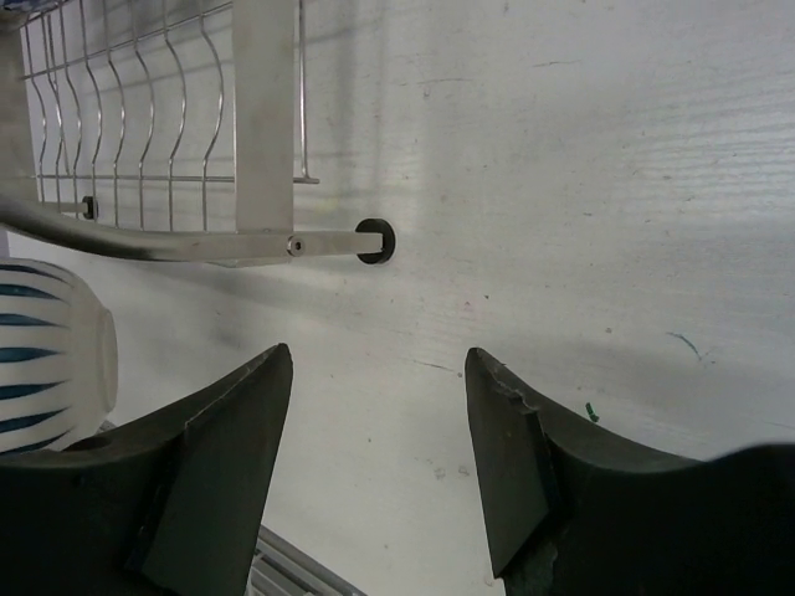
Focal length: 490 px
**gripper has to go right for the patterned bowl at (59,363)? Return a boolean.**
False

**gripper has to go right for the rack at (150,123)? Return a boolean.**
False

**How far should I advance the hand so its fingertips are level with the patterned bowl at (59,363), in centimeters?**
3.5 centimeters.

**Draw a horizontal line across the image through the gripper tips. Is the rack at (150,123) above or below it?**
Above.

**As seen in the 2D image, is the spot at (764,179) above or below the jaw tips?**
Above.

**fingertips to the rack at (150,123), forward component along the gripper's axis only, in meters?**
0.276 meters.

